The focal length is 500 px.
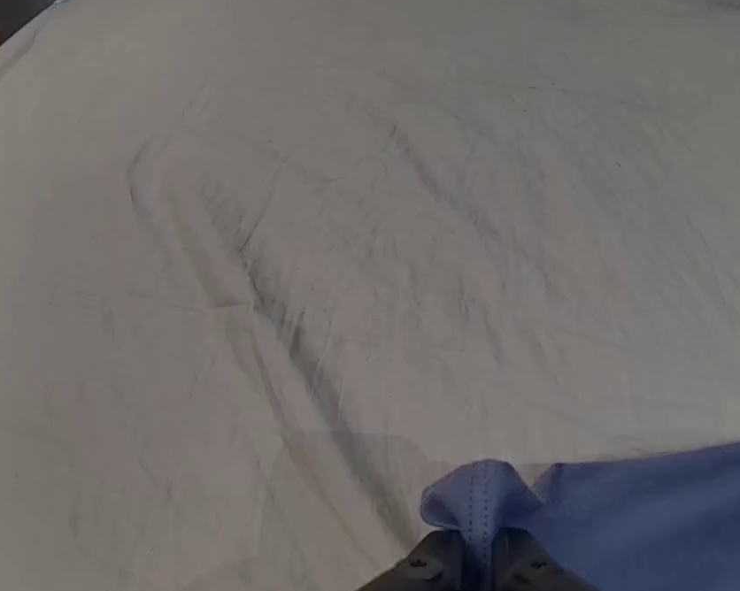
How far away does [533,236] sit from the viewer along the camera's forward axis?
0.230 meters

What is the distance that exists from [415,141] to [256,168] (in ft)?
0.308

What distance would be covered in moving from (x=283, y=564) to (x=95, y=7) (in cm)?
77.7

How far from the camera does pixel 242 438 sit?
0.606ft

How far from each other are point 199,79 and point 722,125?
1.311 feet

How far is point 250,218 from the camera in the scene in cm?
25.9

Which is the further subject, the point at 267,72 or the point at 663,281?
the point at 267,72

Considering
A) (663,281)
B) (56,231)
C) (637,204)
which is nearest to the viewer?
(663,281)

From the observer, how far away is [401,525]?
0.517 ft

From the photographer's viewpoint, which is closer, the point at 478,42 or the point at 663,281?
the point at 663,281

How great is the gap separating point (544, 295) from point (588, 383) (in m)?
0.046

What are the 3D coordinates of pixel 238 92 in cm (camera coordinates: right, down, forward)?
(-10.1, -14.7, 34.8)

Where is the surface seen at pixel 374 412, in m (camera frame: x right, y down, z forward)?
(0.001, 0.043, 0.185)

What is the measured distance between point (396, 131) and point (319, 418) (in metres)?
0.183

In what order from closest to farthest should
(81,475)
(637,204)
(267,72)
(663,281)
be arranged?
(81,475)
(663,281)
(637,204)
(267,72)

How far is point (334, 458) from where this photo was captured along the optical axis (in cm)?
17.5

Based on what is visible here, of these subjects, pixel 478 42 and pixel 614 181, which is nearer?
pixel 614 181

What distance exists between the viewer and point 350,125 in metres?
0.304

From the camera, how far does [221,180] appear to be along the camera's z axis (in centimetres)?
28.3

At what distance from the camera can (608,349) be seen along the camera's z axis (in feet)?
0.617

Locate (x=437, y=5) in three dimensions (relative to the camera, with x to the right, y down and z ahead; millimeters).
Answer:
(53, -278, 429)

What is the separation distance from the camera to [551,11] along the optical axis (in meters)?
0.414

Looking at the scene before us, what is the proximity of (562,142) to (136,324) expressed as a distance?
0.251m
